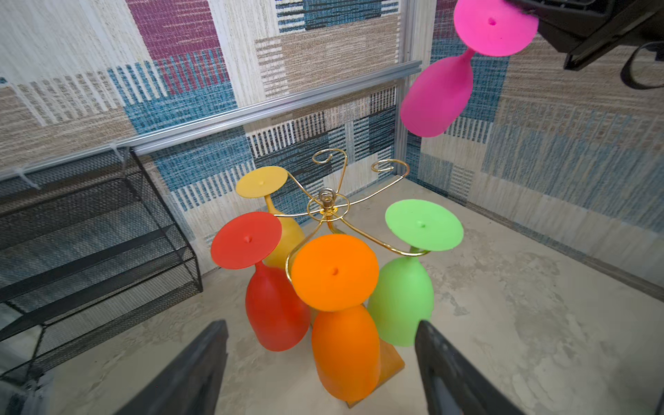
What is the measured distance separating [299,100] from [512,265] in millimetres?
642

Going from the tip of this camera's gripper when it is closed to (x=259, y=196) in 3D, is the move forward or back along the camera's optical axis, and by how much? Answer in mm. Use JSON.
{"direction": "forward", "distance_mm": 210}

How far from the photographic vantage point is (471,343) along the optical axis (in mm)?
447

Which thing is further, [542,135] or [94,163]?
[542,135]

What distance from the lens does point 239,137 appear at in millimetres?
601

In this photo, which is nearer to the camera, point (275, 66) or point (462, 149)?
point (275, 66)

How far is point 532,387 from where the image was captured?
1.266 ft

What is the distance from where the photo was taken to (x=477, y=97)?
642 millimetres

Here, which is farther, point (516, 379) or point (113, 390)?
point (113, 390)

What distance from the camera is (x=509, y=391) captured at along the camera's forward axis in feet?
1.26

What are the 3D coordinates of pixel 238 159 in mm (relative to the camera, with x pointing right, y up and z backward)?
(-214, 103, -624)

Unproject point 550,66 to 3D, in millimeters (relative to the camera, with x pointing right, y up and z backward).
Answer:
(500, 268, -499)

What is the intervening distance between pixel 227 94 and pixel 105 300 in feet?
1.75

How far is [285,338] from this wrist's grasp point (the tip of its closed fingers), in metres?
0.23

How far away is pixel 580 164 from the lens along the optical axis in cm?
51.9

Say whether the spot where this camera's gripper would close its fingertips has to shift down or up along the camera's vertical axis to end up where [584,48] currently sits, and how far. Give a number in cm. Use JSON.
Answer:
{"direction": "up", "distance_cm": 18.2}

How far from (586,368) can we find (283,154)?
745mm

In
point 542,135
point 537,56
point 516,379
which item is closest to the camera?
point 516,379

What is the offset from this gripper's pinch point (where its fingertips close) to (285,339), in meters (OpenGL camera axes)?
(-0.042, -0.114, -0.202)

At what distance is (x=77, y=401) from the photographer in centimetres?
46.3

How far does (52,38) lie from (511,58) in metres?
0.90

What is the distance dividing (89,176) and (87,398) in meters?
0.42

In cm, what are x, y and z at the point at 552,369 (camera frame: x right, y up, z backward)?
(40.3, -27.1, -40.0)

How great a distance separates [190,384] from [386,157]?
94.3 centimetres

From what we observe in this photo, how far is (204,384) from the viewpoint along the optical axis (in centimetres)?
7.4

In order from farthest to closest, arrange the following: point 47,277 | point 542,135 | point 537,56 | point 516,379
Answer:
point 542,135
point 537,56
point 47,277
point 516,379

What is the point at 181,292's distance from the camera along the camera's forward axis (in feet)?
2.02
